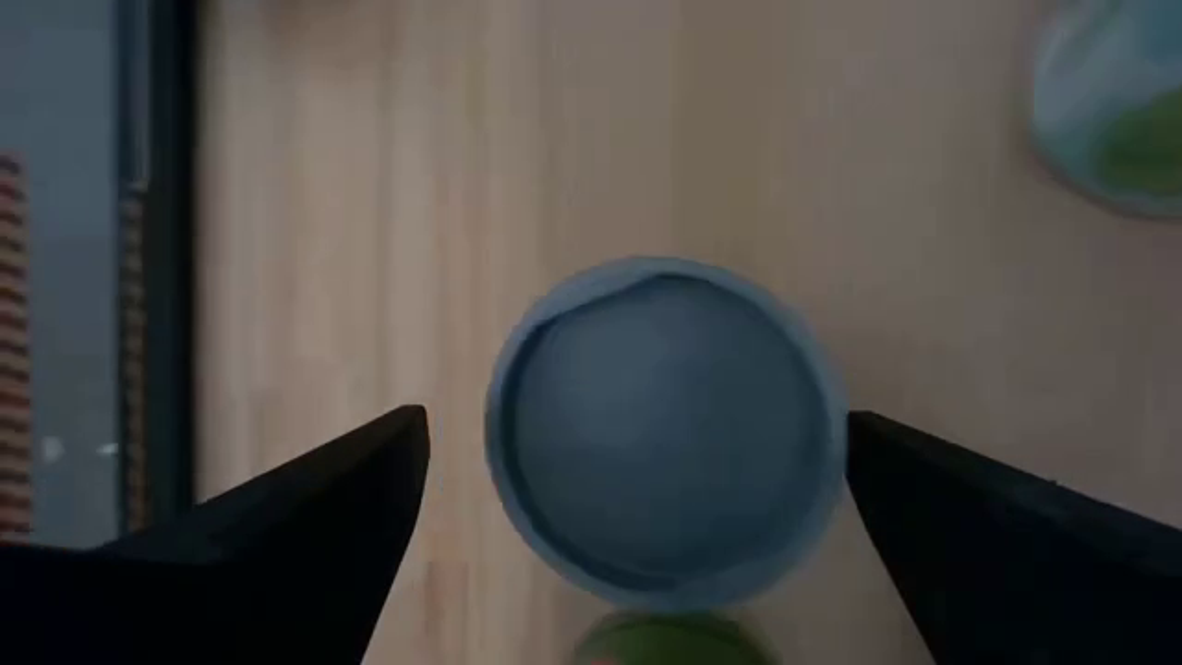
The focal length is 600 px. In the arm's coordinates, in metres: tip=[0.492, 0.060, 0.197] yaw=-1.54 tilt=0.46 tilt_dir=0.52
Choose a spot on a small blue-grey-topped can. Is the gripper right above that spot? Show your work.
Small blue-grey-topped can: pixel (667, 414)
Spot straight below the gripper: (650, 442)
Error right in the image ≈ 0.003 m
Error up in the image ≈ 0.005 m
Image right, in the arm's axes = (cos(yaw), sin(yaw)) = (cos(-1.54), sin(-1.54)) = (0.031, -1.000)
Image up, in the arm's axes = (-sin(yaw), cos(yaw)) = (1.000, 0.031)
Move = error right * image right + error up * image up = 0.003 * (0.031, -1.000) + 0.005 * (1.000, 0.031) = (0.005, -0.003) m
New position = tip + move = (0.492, 0.060) + (0.005, -0.003) = (0.497, 0.057) m
Length of the move = sqrt(0.005^2 + (-0.003)^2) = 0.006 m
Lined up (within 0.02 m)? 0.006 < 0.02, so yes
